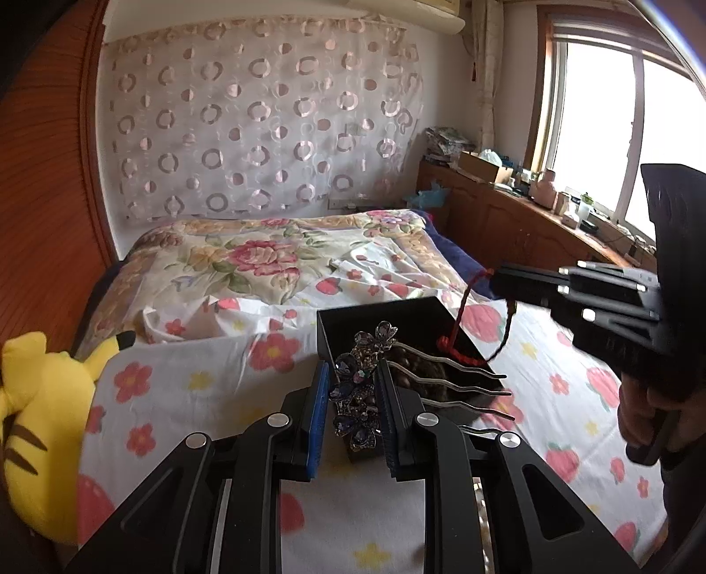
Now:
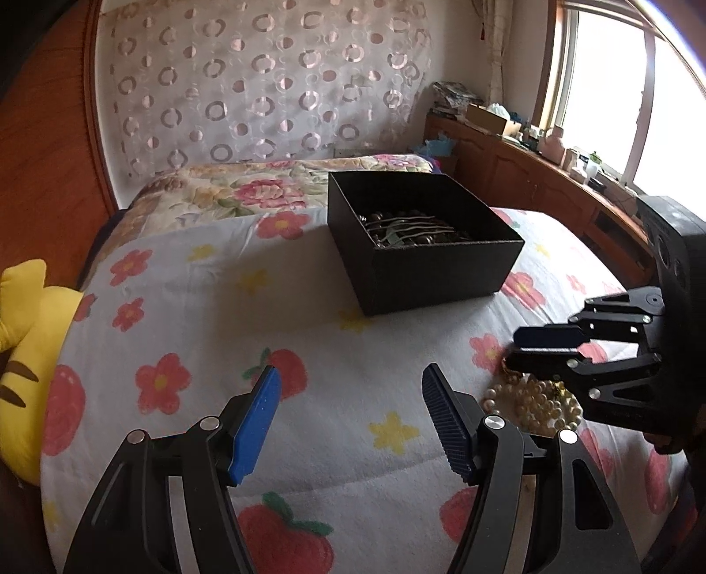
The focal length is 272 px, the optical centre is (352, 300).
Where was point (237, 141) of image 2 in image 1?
[233, 191]
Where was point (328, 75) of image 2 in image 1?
[322, 124]
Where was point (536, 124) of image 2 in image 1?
[528, 167]
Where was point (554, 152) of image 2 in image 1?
[546, 197]
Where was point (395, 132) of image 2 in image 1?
[388, 182]
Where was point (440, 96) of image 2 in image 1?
[433, 143]
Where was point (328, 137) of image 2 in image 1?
[322, 188]
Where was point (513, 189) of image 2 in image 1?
[506, 239]
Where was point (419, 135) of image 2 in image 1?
[412, 185]
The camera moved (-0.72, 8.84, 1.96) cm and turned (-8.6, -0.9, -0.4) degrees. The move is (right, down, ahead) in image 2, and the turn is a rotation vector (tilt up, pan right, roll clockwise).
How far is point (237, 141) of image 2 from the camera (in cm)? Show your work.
In image 1: (233, 191)
Lens distortion: too large to triangulate
Estimated depth ~ 153.0 cm
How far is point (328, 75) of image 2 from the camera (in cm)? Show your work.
In image 1: (322, 124)
Lens distortion: too large to triangulate
Estimated depth ~ 137.9 cm
